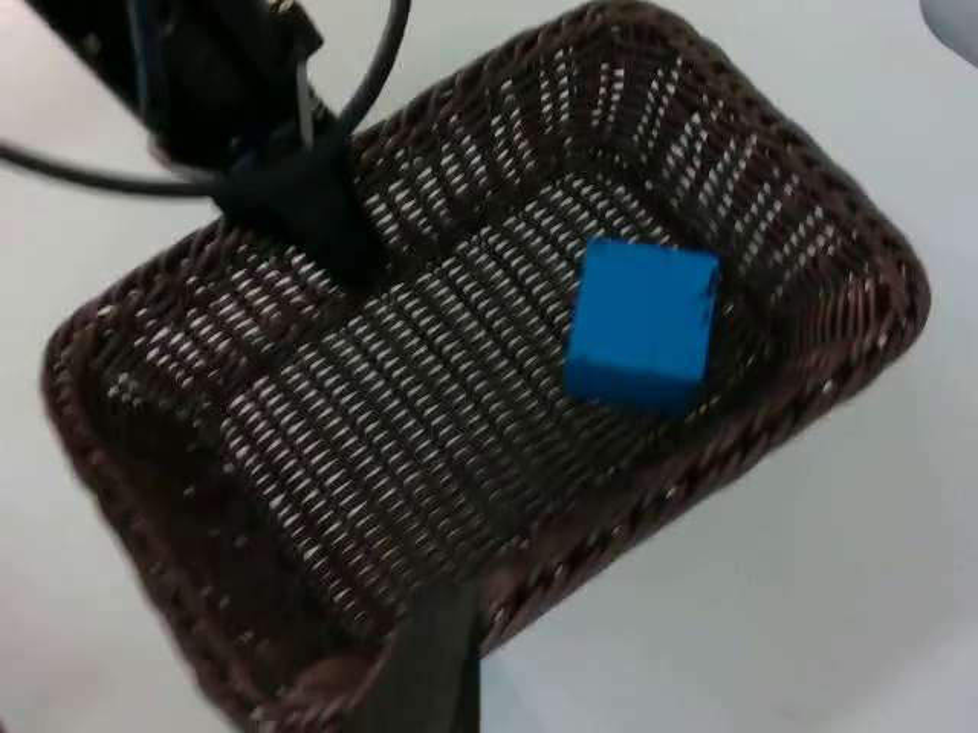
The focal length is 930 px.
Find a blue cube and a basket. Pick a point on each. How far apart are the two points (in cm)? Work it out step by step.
Blue cube: pixel (642, 324), depth ~ 36.0 cm
Basket: pixel (856, 229), depth ~ 36.1 cm
Difference across the image ~ 8.9 cm
Depth difference = 36.1 - 36.0 = 0.1 cm
Distance = sqrt(difference across the image**2 + depth difference**2) = sqrt(8.9**2 + 0.1**2) = 8.9 cm
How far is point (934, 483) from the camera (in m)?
0.482
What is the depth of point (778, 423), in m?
0.328
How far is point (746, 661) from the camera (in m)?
0.451
